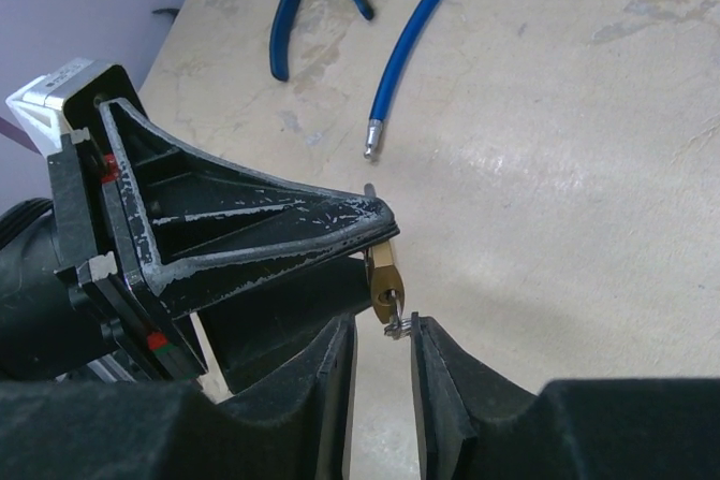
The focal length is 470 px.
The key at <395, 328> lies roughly 25 millimetres from the fingertips.
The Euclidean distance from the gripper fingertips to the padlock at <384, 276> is 18 millimetres.
